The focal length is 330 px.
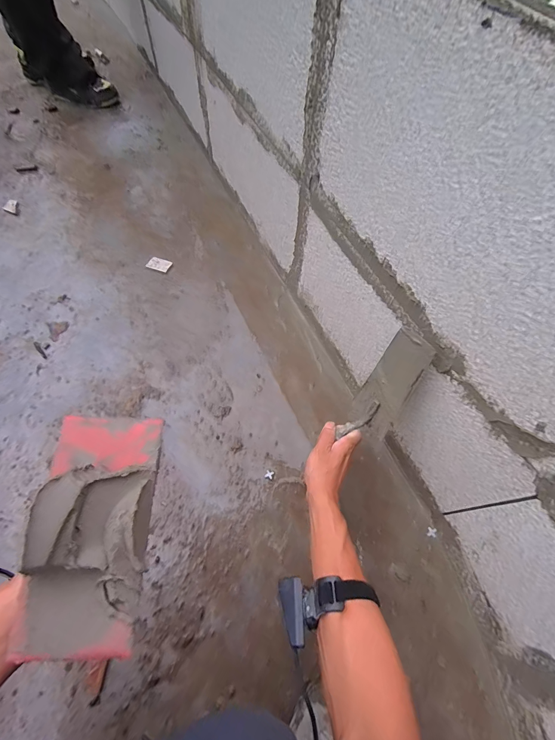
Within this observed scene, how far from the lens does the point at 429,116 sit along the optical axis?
34.7 centimetres

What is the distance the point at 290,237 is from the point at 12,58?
7.563ft

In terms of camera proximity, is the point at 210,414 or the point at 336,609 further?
the point at 210,414

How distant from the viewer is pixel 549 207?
280 mm

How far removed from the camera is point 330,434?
21.20 inches

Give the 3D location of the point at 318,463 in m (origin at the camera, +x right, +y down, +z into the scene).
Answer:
(0.063, 0.142, 0.504)

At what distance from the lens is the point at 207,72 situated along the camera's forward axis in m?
0.882

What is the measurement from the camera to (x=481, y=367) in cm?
40.8

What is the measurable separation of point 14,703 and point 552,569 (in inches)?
31.06

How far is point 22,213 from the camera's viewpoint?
1.110 m

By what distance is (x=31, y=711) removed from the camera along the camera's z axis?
0.507 metres

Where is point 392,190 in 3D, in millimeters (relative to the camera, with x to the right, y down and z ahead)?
(149, -232, 432)

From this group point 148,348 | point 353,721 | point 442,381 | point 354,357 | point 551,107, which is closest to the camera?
point 551,107

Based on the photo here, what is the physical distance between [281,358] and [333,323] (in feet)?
0.534

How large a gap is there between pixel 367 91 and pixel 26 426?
0.874 m

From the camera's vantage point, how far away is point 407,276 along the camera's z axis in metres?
0.465

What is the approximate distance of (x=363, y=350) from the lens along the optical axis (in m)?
0.660

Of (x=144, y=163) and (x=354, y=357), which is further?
(x=144, y=163)

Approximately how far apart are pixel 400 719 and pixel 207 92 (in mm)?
1296

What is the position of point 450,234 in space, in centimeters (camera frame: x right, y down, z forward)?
(19.6, -15.3, 37.7)

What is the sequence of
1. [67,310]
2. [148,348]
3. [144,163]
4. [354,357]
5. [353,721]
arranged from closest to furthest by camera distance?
[353,721]
[354,357]
[148,348]
[67,310]
[144,163]

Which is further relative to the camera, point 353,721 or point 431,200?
point 431,200

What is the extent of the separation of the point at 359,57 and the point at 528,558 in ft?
2.171
